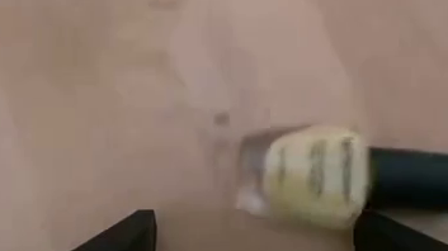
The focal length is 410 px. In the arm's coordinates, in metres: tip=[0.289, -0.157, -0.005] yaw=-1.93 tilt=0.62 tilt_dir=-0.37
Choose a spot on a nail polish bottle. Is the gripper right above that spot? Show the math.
Nail polish bottle: at (368, 180)
Spot straight below the gripper: (251, 225)
Error right in the image ≈ 0.028 m
Error up in the image ≈ 0.010 m
Image right, in the arm's axes = (cos(yaw), sin(yaw)) = (cos(-1.93), sin(-1.93)) = (-0.352, -0.936)
Image up, in the arm's axes = (-sin(yaw), cos(yaw)) = (0.936, -0.352)
Move = error right · image right + error up · image up = 0.028 · (-0.352, -0.936) + 0.010 · (0.936, -0.352) = (0.000, -0.030) m
Goal = tip + move = (0.289, -0.157) + (0.000, -0.030) = (0.289, -0.187) m
Length of the move = √(0.000² + (-0.030)²) = 0.030 m
Lined up (within 0.02 m)? 0.030 ≥ 0.02, so no
